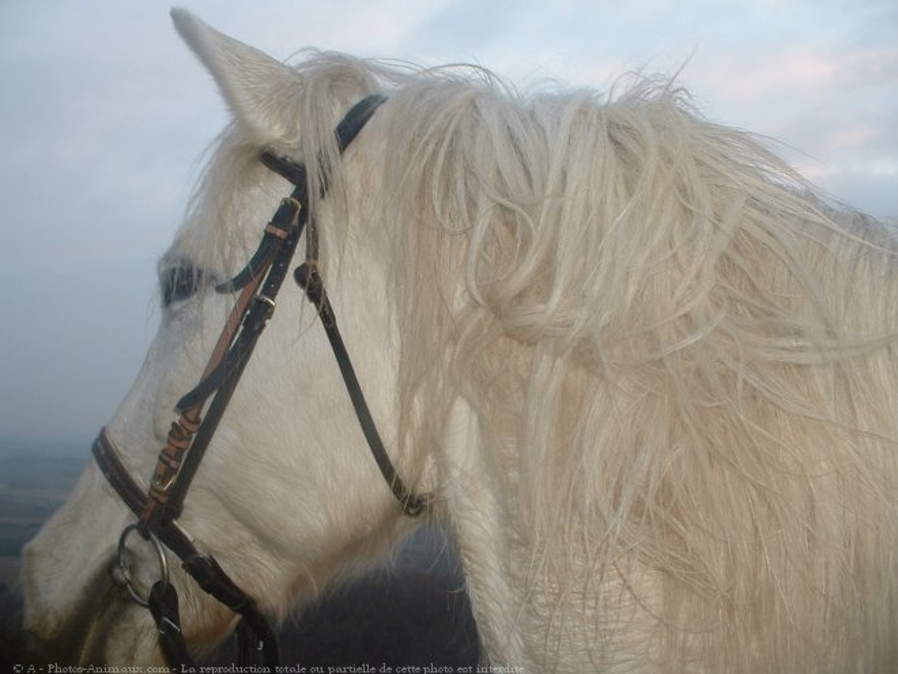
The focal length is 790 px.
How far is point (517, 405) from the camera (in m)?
0.59
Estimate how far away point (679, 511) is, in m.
0.56
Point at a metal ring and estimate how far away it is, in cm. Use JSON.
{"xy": [125, 565], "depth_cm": 72.7}
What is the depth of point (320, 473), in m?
0.65
